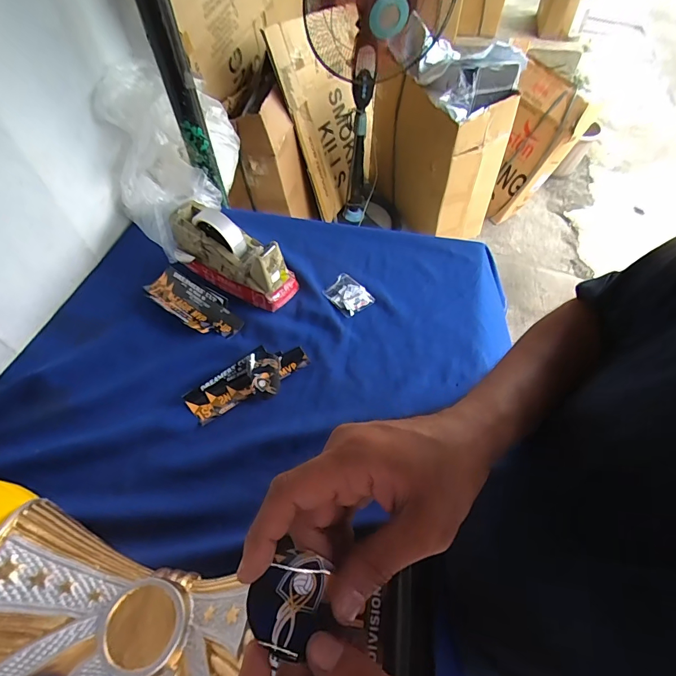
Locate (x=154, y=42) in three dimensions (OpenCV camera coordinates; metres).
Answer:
(-0.281, -0.453, 0.614)

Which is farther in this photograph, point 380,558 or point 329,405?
point 329,405

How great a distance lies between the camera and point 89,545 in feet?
1.220

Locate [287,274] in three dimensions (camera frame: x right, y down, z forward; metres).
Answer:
(-0.083, -0.104, 0.655)

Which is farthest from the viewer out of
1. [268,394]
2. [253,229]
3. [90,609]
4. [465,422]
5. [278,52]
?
[278,52]

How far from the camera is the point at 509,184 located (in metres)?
1.964

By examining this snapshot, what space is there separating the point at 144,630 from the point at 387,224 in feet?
5.963

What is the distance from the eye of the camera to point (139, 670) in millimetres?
301

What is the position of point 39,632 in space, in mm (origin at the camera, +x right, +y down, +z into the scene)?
(-232, 229, 312)

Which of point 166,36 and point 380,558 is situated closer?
point 380,558

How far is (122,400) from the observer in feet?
1.881

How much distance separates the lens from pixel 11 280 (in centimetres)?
58.7

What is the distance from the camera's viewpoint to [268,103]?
4.523 ft

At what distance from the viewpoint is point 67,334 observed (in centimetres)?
65.5

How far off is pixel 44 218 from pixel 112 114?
0.707 ft

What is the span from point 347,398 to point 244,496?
0.612 feet

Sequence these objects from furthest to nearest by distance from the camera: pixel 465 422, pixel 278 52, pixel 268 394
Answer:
pixel 278 52 > pixel 268 394 > pixel 465 422

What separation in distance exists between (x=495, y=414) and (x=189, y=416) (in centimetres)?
43.1

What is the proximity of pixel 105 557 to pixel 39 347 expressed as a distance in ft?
1.383

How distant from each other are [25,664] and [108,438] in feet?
0.884

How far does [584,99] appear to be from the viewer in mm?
1686

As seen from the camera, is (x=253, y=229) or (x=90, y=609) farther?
(x=253, y=229)

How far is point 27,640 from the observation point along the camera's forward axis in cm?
30.9
